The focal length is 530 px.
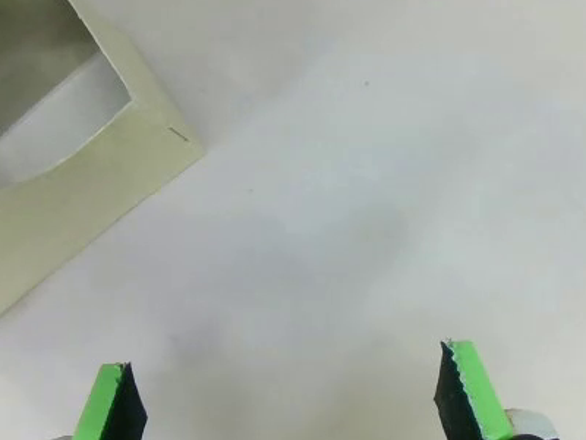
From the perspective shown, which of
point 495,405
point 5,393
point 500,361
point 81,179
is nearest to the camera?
point 495,405

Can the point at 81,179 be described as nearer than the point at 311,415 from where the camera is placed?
Yes

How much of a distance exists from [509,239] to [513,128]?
5.2 cm

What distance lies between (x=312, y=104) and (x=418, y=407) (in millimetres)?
146

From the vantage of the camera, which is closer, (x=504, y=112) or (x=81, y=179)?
(x=81, y=179)

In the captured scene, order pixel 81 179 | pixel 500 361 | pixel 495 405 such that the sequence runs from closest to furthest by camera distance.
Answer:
pixel 495 405
pixel 81 179
pixel 500 361

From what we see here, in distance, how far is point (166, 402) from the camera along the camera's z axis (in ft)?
0.783

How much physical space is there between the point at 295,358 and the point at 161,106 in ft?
0.407

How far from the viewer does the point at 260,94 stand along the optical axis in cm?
24.6

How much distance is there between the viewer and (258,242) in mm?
240

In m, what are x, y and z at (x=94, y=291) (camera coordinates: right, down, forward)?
(-0.097, 0.035, 0.247)

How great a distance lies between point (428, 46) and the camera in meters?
0.238

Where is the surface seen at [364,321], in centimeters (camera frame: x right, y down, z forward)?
(3.2, 4.5, 23.1)

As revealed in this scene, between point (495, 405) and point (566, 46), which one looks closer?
point (495, 405)

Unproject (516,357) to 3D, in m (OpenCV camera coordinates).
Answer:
(0.102, 0.062, 0.222)

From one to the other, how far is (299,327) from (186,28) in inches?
6.16

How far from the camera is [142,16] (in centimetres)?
25.7

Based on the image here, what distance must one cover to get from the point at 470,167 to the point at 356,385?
0.110 m

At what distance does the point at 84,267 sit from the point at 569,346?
236 millimetres

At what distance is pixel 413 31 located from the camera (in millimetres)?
240

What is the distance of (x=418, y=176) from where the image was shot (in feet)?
0.768

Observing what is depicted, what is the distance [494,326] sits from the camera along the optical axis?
0.736 feet

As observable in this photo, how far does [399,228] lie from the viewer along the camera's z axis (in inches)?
9.18
